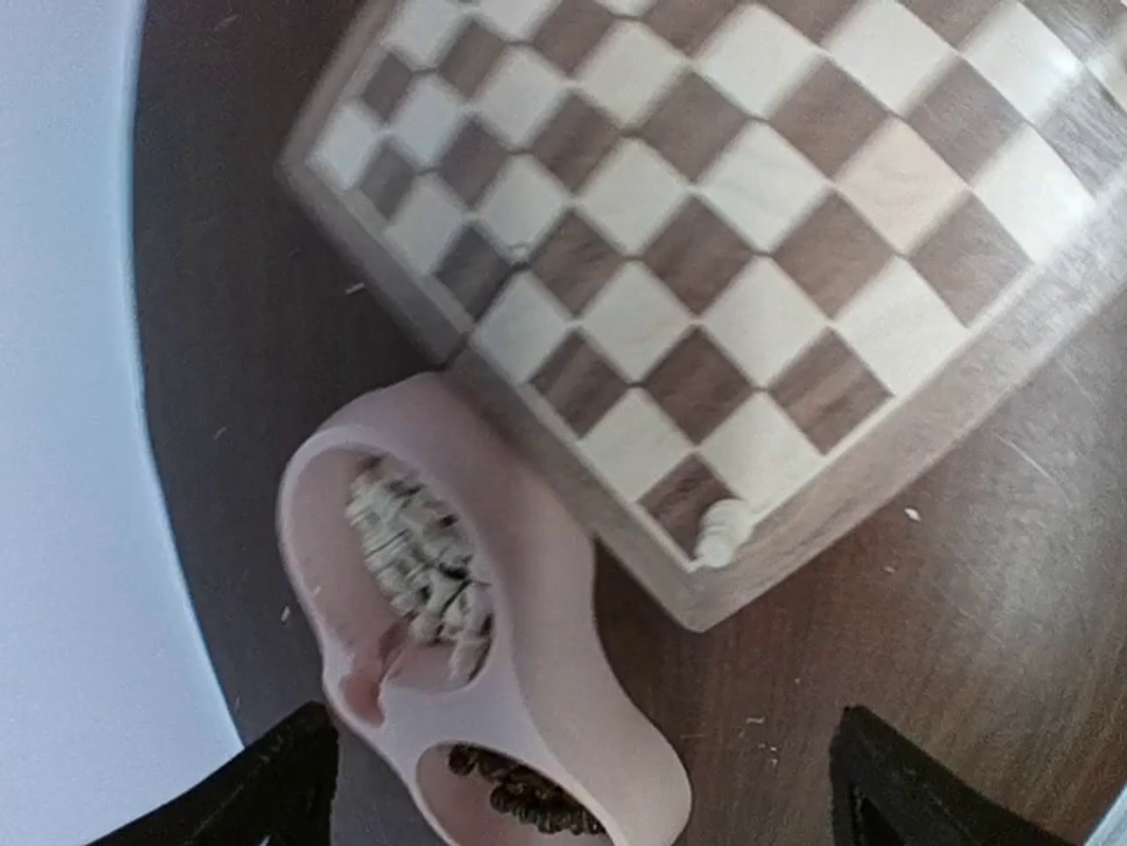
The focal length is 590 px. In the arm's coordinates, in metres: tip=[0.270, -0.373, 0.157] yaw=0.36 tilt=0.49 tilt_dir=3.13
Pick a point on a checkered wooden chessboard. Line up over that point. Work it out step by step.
Checkered wooden chessboard: at (717, 228)
Where the gripper would land: (743, 517)
Error right in the picture ≈ -0.012 m
Error up in the picture ≈ 0.094 m
Picture right, in the arm's axes = (cos(yaw), sin(yaw)) = (cos(0.36), sin(0.36)) = (0.936, 0.352)
Picture up, in the arm's axes = (-sin(yaw), cos(yaw)) = (-0.352, 0.936)
Move = error right * picture right + error up * picture up = -0.012 * (0.936, 0.352) + 0.094 * (-0.352, 0.936) = (-0.044, 0.084) m
New position = tip + move = (0.270, -0.373) + (-0.044, 0.084) = (0.226, -0.289) m
Distance to move = sqrt((-0.044)^2 + 0.084^2) = 0.095 m
Lined up already (within 0.02 m)? 0.095 >= 0.02, so no
